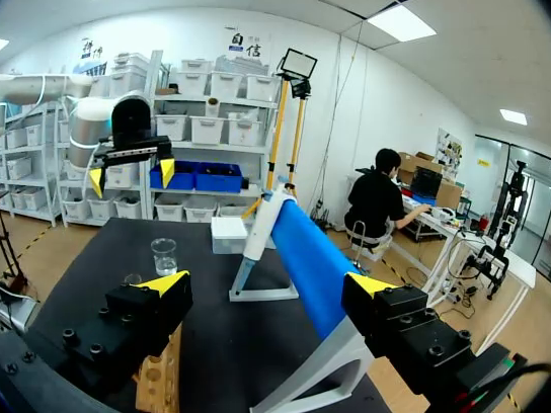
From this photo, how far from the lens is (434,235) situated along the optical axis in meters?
2.836

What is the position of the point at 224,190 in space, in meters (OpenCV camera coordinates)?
(-0.452, -0.139, 1.854)

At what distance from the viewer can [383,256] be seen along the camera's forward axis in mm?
2219

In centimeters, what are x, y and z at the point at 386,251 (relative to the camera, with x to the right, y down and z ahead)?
(137.2, 56.3, 235.5)

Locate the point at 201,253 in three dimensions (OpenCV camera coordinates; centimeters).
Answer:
(-22.2, 14.2, 60.3)

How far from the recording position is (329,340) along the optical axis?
0.145 meters

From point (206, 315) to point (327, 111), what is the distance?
2.571 m

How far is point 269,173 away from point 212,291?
1.459 metres

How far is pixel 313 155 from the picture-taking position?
2.557 meters

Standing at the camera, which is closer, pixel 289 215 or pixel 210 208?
pixel 289 215

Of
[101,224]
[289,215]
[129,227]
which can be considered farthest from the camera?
[101,224]

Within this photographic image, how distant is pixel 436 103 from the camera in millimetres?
2786

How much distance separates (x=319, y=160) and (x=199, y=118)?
5.186 ft

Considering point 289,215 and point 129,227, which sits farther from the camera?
point 129,227

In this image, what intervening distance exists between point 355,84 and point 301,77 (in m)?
1.271

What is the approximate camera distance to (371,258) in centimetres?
207.0

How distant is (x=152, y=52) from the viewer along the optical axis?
4.143 ft

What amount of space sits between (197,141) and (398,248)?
226.1 centimetres

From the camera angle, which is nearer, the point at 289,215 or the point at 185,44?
the point at 289,215

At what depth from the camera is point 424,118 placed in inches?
111.15

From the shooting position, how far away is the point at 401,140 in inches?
111.75

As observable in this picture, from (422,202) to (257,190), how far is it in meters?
1.558

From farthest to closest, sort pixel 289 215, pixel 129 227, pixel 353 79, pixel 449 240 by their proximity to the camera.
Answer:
1. pixel 353 79
2. pixel 449 240
3. pixel 129 227
4. pixel 289 215
